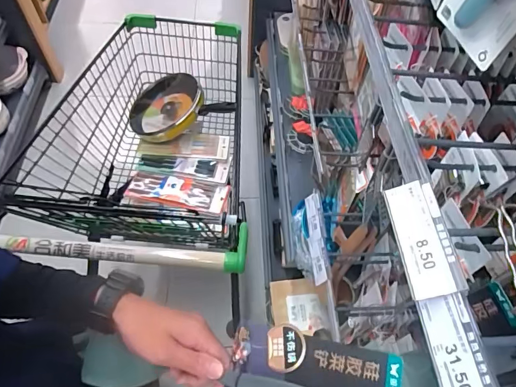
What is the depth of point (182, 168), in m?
1.29
